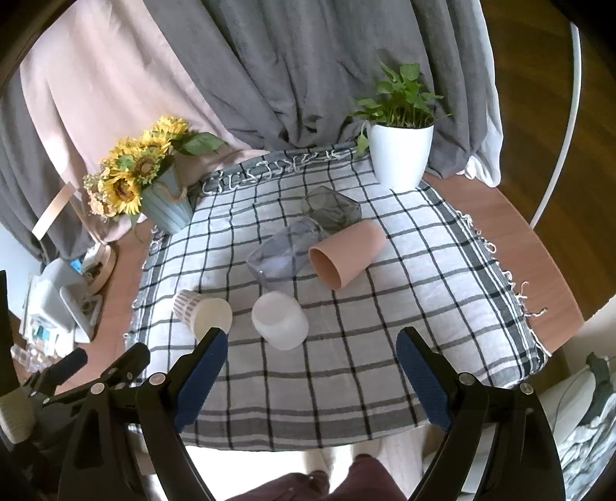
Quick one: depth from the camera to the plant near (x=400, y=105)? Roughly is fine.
0.36 metres
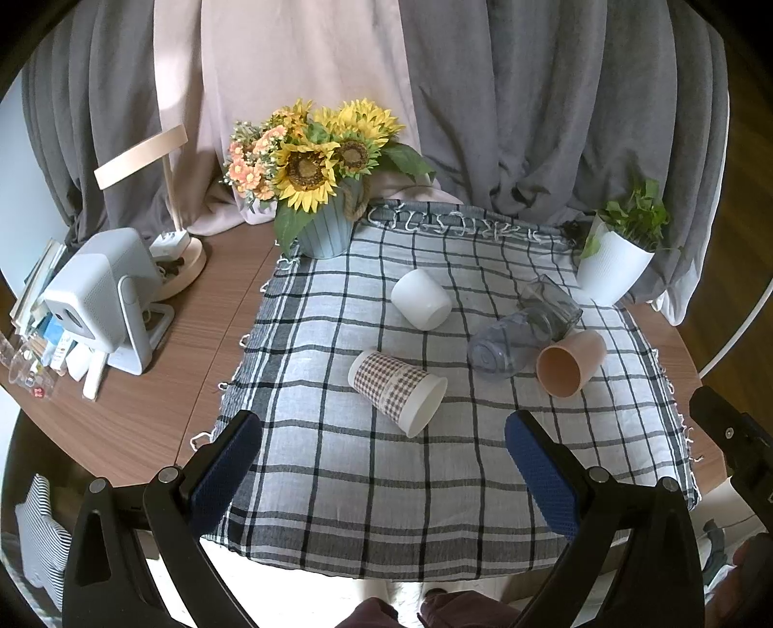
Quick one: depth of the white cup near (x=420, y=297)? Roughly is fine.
0.38 metres
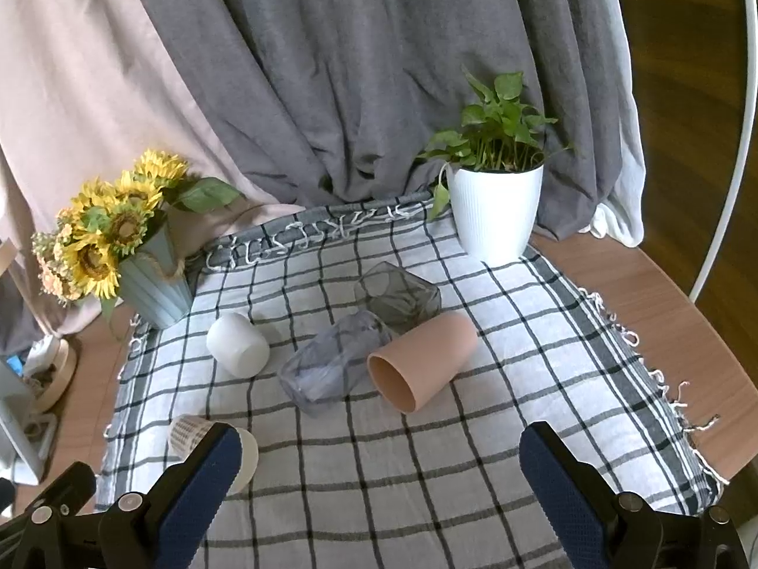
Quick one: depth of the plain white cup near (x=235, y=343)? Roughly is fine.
0.41 metres
